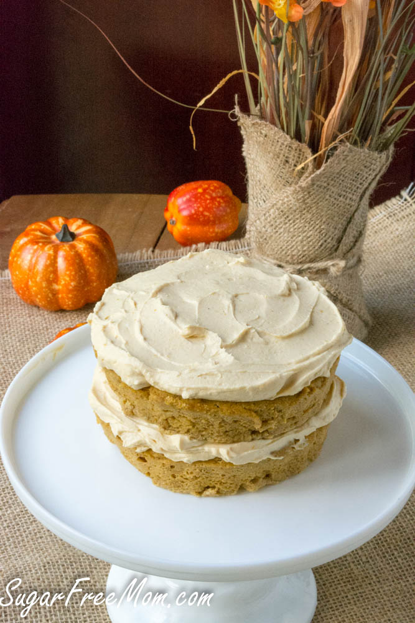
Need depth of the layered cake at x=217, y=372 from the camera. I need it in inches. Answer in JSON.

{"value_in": 20.2}

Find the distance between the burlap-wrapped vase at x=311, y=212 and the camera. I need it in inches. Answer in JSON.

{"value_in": 27.8}

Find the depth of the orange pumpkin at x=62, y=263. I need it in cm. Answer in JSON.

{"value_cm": 81.5}

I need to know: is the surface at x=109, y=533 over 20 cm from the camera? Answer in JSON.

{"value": true}

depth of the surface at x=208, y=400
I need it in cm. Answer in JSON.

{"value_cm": 51.8}

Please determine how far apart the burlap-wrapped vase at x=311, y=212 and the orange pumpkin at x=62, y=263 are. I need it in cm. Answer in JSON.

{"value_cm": 22.9}

